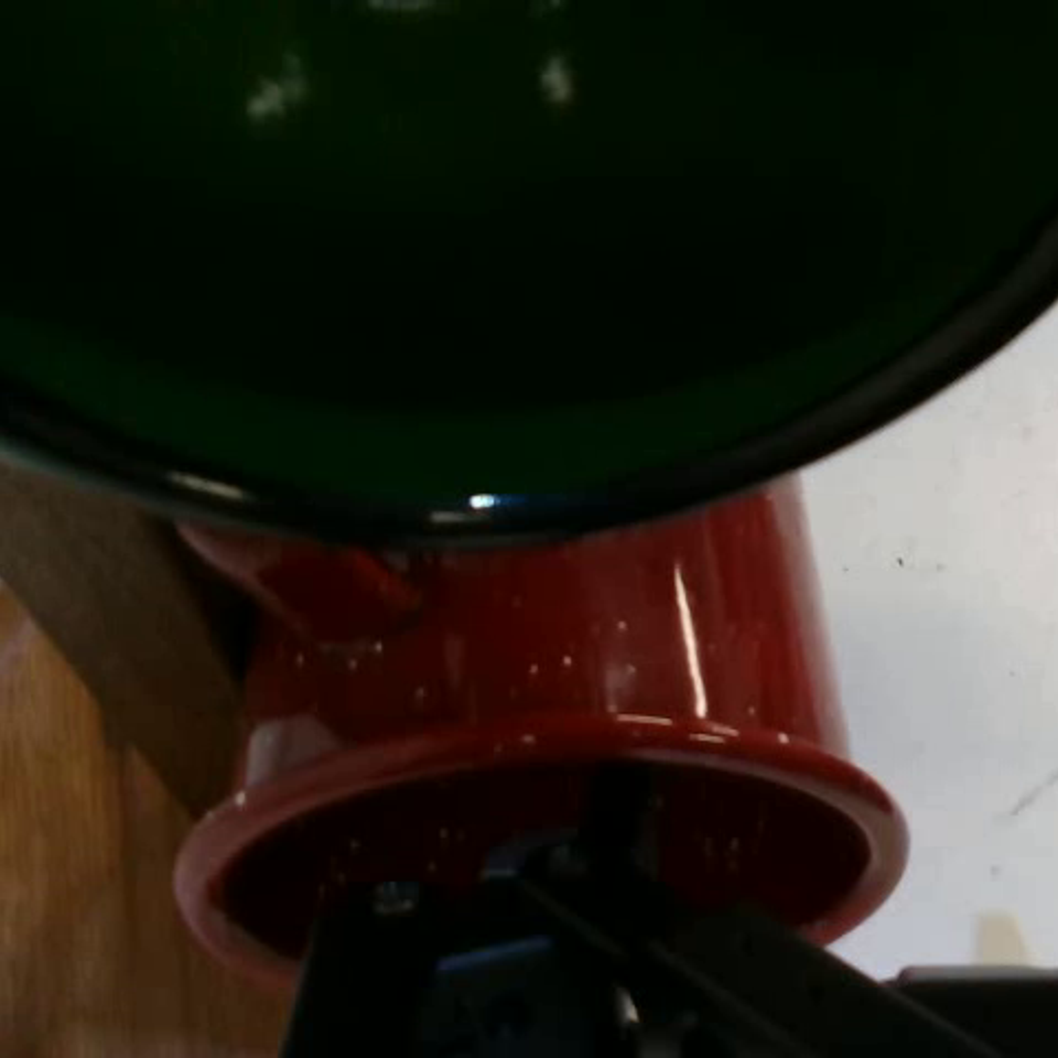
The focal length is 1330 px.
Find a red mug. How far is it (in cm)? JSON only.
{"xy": [444, 695], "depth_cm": 15.5}
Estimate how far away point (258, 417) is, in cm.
9.7
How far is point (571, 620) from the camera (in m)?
0.161
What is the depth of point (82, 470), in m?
0.091
